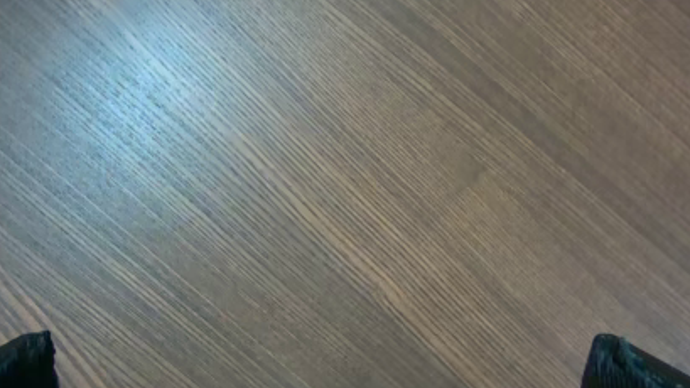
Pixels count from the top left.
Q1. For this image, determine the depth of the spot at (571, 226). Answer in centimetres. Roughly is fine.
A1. 33 cm

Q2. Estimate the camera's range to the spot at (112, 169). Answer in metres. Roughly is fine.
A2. 0.29 m

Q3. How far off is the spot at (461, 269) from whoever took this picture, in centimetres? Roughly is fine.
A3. 32 cm

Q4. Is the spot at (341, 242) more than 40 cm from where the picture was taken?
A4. No

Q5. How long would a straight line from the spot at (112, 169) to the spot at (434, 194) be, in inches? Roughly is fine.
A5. 7 in

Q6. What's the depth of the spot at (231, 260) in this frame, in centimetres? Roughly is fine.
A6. 29 cm

